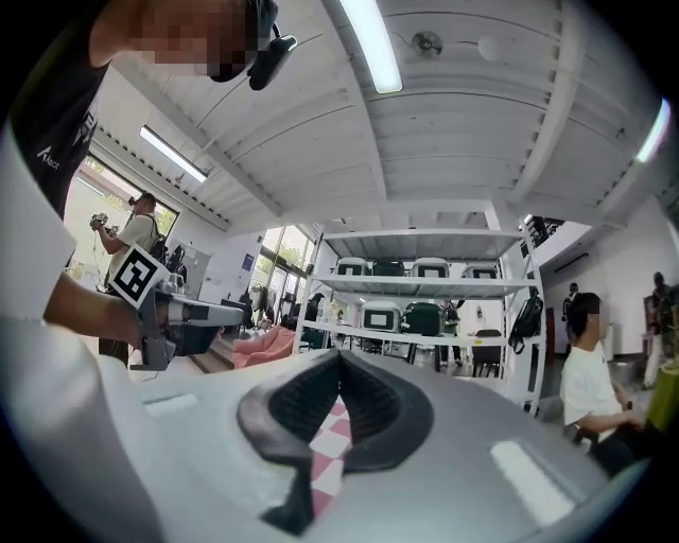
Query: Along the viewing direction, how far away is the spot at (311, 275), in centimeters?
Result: 148.6 centimeters.
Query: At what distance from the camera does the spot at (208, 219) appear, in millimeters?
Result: 3069 millimeters.
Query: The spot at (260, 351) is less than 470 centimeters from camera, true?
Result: Yes.
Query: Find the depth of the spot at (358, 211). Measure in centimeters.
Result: 231.9 centimeters.
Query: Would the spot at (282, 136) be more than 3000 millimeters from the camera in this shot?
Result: No.
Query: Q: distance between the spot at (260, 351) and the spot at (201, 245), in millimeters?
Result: 2937 millimeters.
